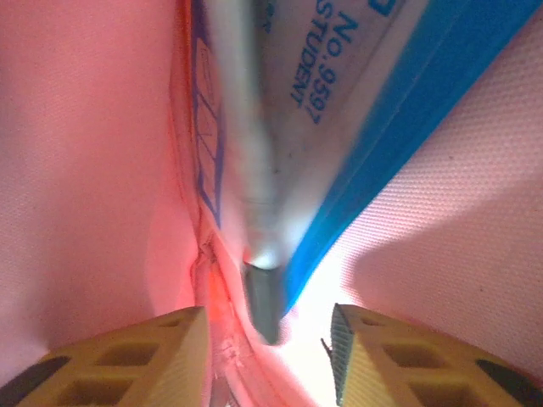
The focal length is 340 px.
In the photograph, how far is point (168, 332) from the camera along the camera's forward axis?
7.4 centimetres

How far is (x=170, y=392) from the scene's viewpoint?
6.5cm

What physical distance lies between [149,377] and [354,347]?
43 mm

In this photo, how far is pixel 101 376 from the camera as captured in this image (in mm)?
58

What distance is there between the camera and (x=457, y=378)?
2.29 inches

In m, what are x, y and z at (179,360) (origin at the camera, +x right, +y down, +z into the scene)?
(-0.019, 0.033, 0.069)

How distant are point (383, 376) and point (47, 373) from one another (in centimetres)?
6.0

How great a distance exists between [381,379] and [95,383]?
0.051 m

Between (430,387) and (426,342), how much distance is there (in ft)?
0.043

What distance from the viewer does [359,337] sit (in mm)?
72

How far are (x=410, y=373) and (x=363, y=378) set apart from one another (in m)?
0.013

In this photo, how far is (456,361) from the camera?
63 millimetres

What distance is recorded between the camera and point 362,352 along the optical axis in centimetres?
6.9

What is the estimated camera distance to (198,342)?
0.282ft

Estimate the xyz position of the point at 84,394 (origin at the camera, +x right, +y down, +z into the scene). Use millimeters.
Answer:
(-33, 35, 60)

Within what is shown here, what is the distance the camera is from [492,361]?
0.063 m

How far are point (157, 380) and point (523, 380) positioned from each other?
63 mm

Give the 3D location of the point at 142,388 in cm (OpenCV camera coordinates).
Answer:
(-2.1, 3.1, 5.5)
